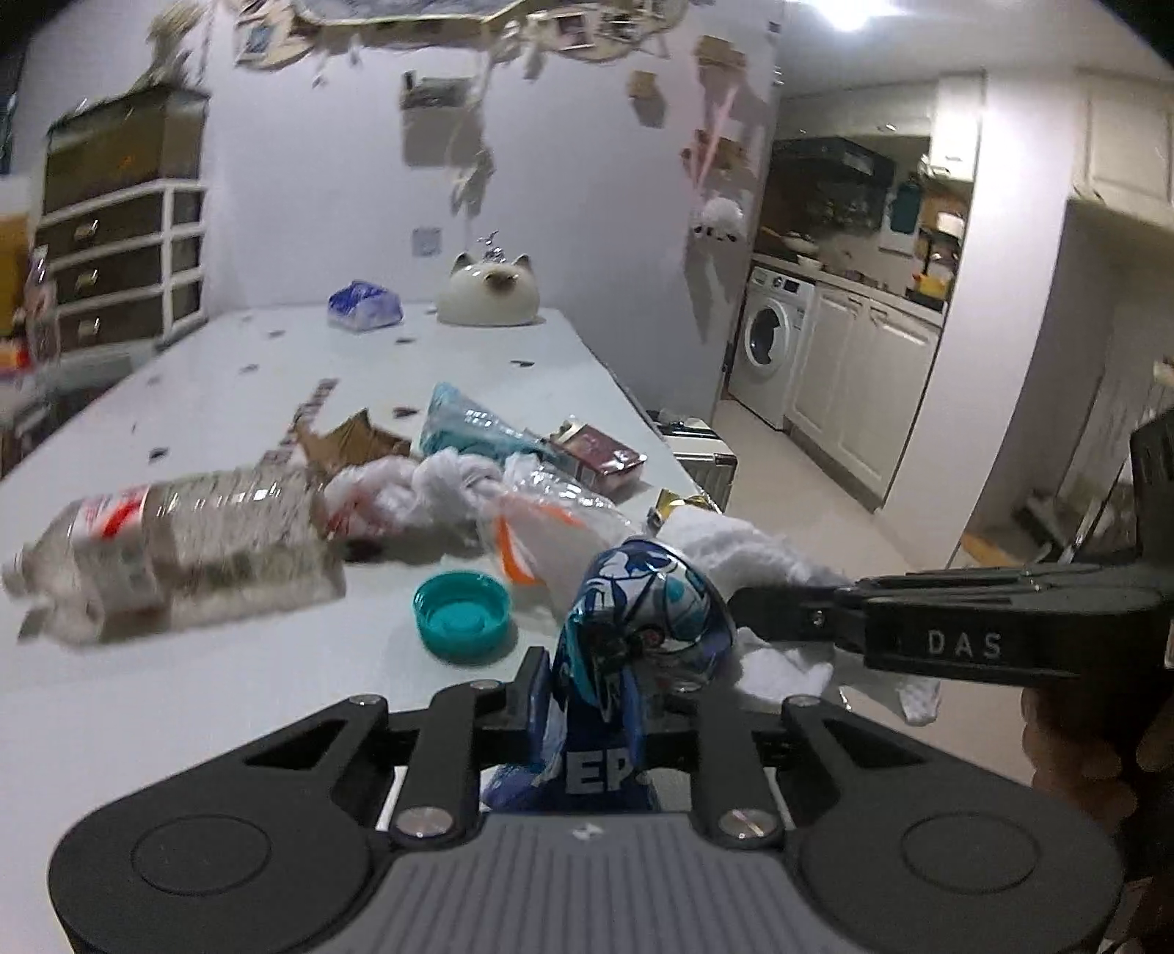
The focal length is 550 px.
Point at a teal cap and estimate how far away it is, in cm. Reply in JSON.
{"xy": [462, 610], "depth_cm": 28.7}
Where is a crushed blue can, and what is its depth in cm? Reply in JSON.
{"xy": [596, 650], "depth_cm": 12.9}
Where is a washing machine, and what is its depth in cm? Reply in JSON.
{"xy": [772, 312], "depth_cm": 272.3}
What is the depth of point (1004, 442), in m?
1.404
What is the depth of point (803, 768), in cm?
8.0
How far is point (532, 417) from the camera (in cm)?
53.8
